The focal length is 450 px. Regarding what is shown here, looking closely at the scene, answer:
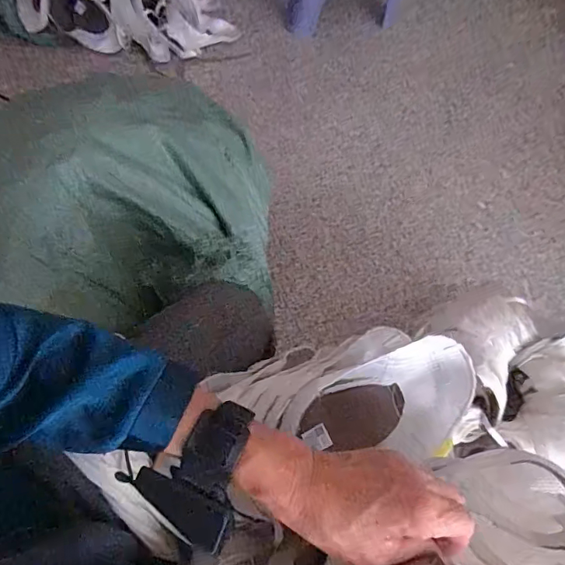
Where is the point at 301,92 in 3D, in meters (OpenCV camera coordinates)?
(0.040, -0.517, 1.300)

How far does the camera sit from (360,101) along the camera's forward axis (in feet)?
4.379

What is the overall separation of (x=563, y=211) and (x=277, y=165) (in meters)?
0.731

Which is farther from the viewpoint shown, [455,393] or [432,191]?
[432,191]

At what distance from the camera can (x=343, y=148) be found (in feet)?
4.098

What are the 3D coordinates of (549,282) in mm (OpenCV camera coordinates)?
(619, 7, 1146)

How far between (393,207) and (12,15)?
45.32 inches

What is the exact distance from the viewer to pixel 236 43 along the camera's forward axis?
1.316 meters

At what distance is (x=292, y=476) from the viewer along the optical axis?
0.286 metres

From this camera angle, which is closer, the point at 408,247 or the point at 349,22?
the point at 408,247

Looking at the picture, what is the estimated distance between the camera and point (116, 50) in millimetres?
1257

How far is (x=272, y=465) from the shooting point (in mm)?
287

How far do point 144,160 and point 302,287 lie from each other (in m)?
0.508

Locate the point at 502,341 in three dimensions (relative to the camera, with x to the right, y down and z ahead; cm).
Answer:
(35.5, 10.2, 78.5)

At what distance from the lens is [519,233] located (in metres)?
1.200

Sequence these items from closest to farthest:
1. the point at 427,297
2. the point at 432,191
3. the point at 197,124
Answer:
the point at 197,124
the point at 427,297
the point at 432,191

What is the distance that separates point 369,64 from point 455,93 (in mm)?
256

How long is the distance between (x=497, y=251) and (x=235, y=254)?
75.8 centimetres

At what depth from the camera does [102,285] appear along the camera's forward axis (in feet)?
1.905

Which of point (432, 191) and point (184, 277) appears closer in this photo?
point (184, 277)

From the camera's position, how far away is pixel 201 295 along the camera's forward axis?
0.536 metres

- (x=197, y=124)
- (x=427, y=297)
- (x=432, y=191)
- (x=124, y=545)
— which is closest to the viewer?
(x=124, y=545)

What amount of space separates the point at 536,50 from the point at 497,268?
2.714 feet
